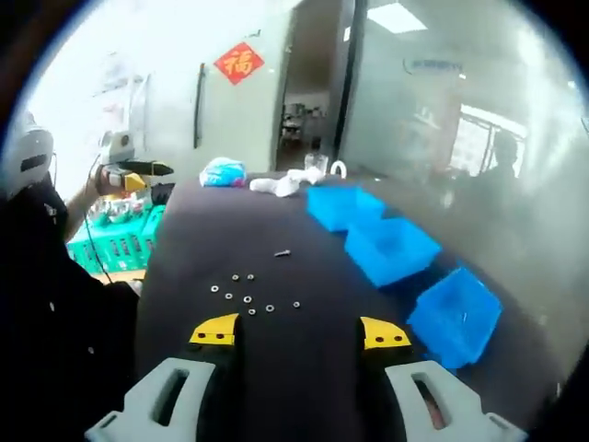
**Estimate how far from the lens point column 261, row 350 is.**
Point column 261, row 350 sits about 174 mm away.

**Estimate depth: point column 345, row 288.**
I'd say 268 mm.

**Give the depth of point column 409, row 207 relative to the camera.**
I'd estimate 593 mm.

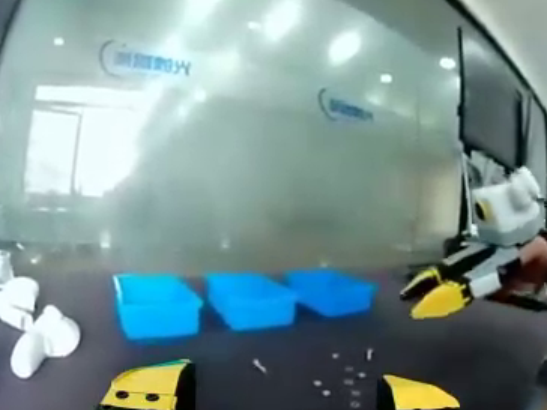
**Estimate how far from the lens point column 317, row 35 is.**
Point column 317, row 35 sits about 947 mm away.

**Estimate depth: point column 122, row 96.**
I'd say 689 mm.

**Give the depth of point column 429, row 398 relative to the camera.**
I'd estimate 74 mm.

